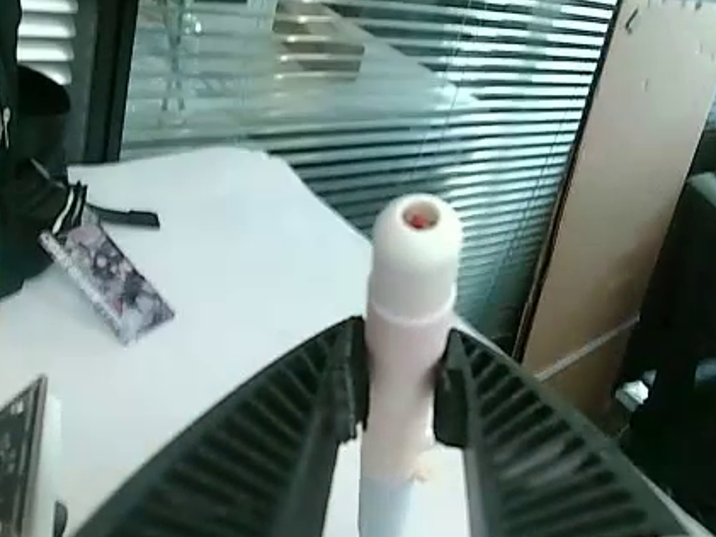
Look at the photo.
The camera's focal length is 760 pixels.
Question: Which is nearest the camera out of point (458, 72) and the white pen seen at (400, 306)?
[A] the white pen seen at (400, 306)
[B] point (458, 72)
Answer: A

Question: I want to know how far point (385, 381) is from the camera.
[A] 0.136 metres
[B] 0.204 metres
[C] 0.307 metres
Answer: A

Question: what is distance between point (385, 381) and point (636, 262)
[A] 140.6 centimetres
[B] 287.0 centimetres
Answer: A

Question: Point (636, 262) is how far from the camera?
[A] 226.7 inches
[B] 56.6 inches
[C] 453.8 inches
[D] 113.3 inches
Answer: B

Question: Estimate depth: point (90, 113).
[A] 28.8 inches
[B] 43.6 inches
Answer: A

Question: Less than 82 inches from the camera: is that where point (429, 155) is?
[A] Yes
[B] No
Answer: A

